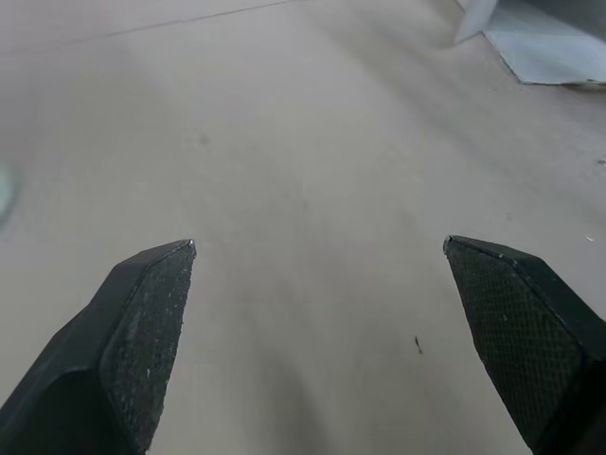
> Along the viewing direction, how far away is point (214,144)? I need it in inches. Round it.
9
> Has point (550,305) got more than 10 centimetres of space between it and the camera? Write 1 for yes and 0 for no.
0
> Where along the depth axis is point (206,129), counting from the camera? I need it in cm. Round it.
23
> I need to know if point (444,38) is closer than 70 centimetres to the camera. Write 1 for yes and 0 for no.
1
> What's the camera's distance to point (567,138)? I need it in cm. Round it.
26
